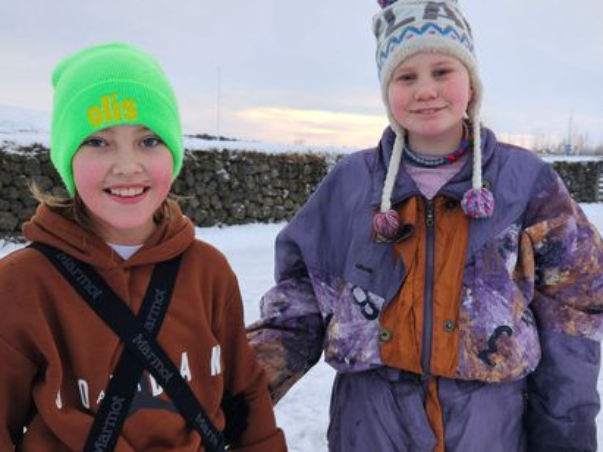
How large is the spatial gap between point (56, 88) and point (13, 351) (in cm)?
58

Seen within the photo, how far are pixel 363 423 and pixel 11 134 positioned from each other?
9415 mm

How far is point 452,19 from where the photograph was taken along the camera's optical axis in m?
1.54

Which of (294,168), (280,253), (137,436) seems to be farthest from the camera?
(294,168)

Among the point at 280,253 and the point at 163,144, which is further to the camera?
the point at 280,253

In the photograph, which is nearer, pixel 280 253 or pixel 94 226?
pixel 94 226

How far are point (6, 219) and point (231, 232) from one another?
3641mm

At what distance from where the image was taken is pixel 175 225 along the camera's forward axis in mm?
1437

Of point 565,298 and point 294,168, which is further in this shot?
point 294,168

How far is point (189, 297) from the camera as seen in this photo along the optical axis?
4.55 ft

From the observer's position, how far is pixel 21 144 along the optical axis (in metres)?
9.20

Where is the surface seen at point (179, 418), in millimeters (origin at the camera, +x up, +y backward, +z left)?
(-403, -1337, 251)

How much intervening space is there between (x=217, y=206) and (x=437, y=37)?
10.3 m

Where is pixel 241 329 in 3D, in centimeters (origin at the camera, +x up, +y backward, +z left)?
(-25, -152, 14)

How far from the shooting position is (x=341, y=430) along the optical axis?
1.60 meters

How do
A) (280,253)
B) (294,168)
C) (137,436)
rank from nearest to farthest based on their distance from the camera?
1. (137,436)
2. (280,253)
3. (294,168)

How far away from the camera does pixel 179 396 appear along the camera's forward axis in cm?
133

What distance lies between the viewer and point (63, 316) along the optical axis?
1.27 metres

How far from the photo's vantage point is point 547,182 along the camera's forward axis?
148 cm

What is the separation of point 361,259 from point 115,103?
644 millimetres

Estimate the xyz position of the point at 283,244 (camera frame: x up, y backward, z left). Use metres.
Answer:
(-0.05, -1.69, 0.04)

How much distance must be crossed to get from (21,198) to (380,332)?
344 inches

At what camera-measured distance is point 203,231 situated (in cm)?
1120
